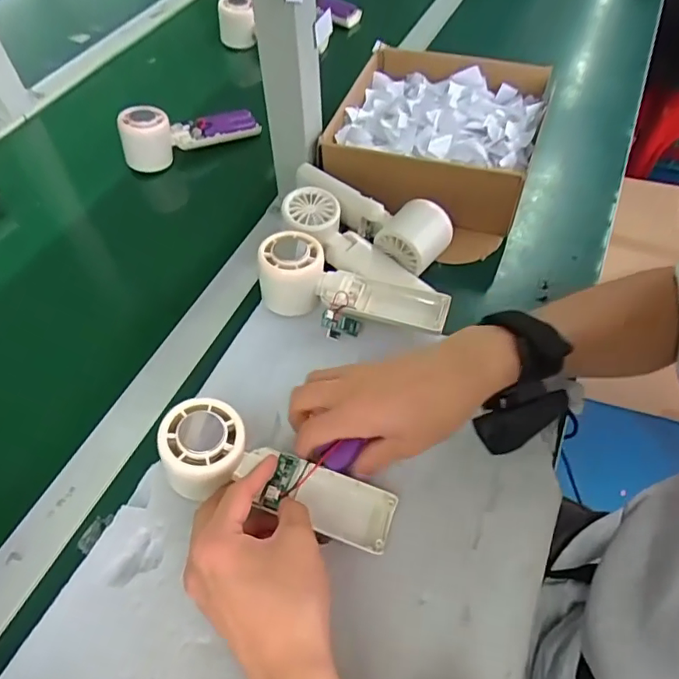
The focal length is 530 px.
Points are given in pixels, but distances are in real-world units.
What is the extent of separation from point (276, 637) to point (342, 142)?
1.473 ft

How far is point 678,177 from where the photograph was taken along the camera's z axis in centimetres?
176.8

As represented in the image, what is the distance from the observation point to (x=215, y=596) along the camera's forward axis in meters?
0.273

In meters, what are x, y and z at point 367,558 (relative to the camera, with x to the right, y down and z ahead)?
(0.018, 0.145, 0.346)

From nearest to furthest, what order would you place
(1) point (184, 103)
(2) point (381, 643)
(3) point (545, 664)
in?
(2) point (381, 643) < (3) point (545, 664) < (1) point (184, 103)

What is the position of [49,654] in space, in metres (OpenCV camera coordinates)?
(-0.177, 0.192, 0.312)

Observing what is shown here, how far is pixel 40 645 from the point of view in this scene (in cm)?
31.6

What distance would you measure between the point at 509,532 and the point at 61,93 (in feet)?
2.605

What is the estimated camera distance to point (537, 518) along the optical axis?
36.1 centimetres

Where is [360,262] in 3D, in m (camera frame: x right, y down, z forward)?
(0.018, -0.070, 0.476)

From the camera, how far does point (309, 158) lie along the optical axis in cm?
54.0

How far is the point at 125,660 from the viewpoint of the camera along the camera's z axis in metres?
0.314

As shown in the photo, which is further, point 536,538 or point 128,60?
point 128,60

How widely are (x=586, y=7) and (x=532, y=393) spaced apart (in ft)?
4.615

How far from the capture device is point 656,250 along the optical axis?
113.1 cm

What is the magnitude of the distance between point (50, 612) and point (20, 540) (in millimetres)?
68

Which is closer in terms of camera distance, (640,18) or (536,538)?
(536,538)

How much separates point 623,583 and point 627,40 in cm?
92.6

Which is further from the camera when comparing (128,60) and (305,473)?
(128,60)

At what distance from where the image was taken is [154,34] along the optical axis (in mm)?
777

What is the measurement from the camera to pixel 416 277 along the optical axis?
0.483 metres

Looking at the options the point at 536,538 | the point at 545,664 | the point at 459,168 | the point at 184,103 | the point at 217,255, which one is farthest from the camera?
the point at 184,103

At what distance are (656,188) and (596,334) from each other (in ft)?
3.104
